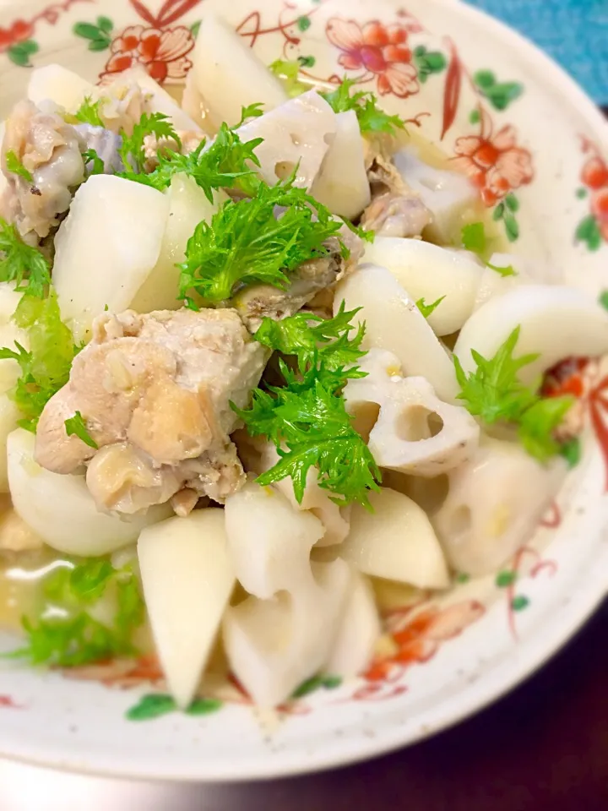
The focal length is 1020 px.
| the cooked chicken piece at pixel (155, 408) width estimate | 52 mm |
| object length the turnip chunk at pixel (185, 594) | 46 mm |
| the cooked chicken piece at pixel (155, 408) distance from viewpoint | 239 mm |
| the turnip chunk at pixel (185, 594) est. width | 20 mm |
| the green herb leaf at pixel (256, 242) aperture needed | 24 mm |
